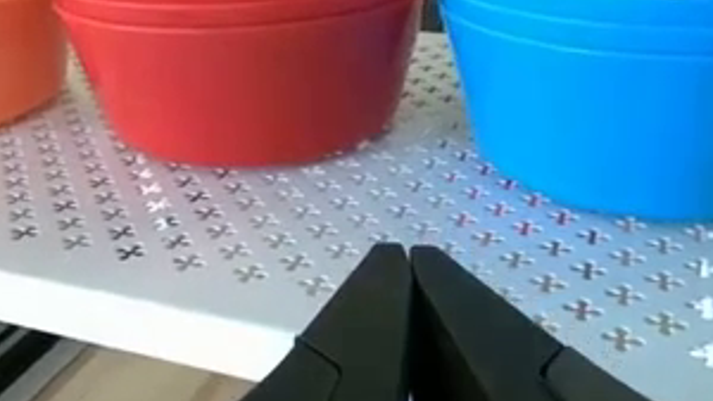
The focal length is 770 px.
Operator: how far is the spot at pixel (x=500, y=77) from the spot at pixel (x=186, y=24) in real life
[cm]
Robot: About 8.4 cm, straight-line.
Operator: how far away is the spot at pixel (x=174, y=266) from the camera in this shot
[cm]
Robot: I'd estimate 18.7 cm.
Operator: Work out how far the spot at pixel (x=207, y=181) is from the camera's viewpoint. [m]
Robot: Looks like 0.228 m.
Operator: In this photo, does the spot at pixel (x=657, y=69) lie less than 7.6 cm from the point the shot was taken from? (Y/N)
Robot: N
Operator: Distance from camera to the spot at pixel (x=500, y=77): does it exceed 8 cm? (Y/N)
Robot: Y
